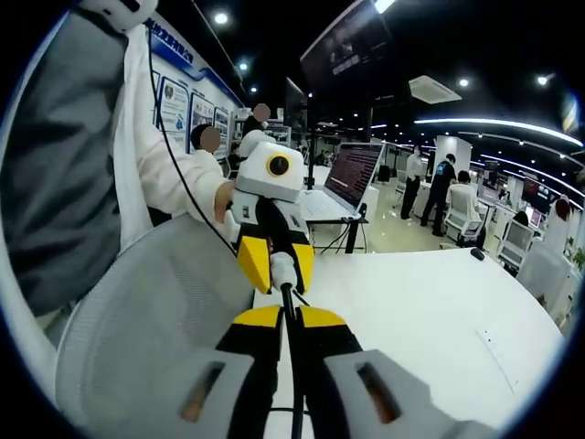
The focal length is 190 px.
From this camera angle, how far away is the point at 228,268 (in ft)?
1.26

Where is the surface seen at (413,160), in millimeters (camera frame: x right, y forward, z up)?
(2355, 3094, 1166)

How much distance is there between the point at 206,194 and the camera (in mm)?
285

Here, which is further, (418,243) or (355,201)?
(418,243)

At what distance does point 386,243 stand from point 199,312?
2.63m

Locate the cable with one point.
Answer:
(296, 386)

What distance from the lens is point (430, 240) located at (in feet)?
8.59

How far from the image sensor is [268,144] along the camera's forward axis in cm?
20.6

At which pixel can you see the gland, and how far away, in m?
(281, 271), 0.138 m

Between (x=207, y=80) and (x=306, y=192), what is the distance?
2913 mm

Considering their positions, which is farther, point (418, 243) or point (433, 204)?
point (433, 204)

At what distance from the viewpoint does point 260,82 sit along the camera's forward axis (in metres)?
3.58

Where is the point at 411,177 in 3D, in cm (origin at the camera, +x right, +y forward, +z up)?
(233.2, 319.5, 83.1)

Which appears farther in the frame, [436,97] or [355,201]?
[436,97]

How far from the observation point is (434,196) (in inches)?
110.12

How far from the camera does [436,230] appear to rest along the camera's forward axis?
2.79 meters

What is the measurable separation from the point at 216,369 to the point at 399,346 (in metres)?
0.41

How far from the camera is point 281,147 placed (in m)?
0.21

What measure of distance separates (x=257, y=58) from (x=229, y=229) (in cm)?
393.1
